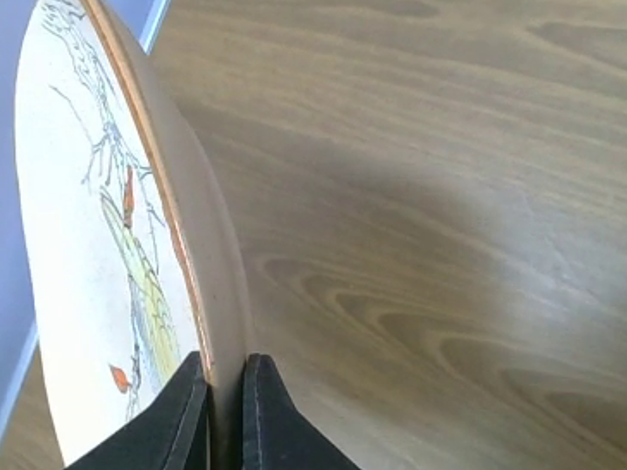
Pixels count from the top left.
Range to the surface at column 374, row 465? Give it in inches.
Roughly 14.2 in

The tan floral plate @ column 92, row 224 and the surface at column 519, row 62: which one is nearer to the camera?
The tan floral plate @ column 92, row 224

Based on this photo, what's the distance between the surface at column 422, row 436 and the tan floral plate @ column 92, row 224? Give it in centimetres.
Roughly 21.1 cm

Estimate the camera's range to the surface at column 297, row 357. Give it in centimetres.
Roughly 38.7 cm

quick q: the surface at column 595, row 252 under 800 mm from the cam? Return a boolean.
True

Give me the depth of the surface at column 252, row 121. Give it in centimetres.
Roughly 41.7 cm

